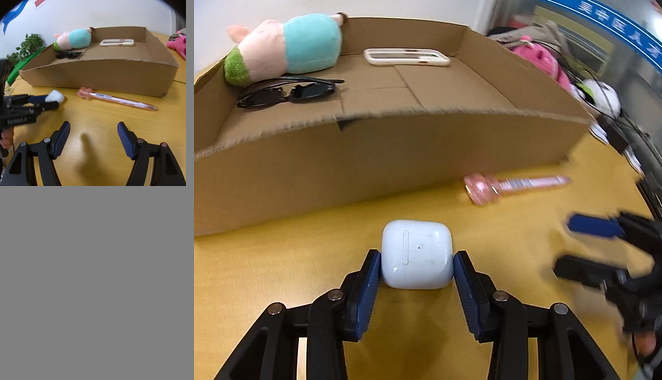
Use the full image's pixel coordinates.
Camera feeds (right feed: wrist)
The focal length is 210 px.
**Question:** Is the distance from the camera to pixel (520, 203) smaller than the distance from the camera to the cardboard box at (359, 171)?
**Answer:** No

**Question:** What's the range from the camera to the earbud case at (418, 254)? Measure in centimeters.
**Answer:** 10.7 centimeters

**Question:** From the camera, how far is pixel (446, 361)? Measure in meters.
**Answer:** 0.090 meters

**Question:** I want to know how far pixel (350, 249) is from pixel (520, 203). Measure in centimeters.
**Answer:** 14.5 centimeters

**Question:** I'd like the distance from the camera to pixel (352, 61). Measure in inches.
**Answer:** 11.5 inches

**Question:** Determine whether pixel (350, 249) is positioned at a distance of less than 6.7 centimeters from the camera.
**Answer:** No

